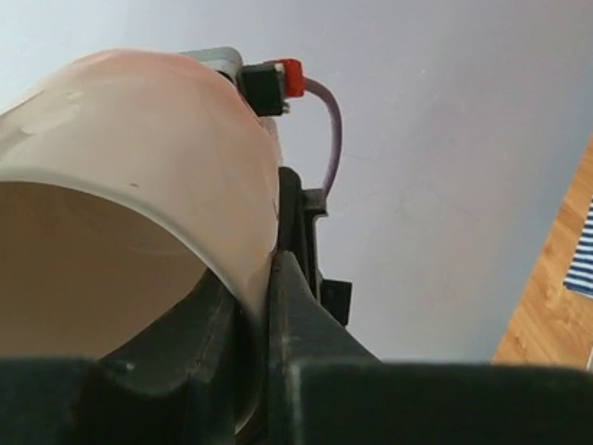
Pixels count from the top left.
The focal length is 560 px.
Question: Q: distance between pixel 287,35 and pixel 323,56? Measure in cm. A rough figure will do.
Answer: 6

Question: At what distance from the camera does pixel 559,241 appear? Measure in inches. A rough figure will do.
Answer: 27

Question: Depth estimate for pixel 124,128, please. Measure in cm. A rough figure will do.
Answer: 11

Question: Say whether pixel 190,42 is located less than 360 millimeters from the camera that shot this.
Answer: No.

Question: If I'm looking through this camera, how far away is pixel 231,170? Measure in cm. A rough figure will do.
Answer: 12

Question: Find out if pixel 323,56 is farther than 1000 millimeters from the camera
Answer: No.

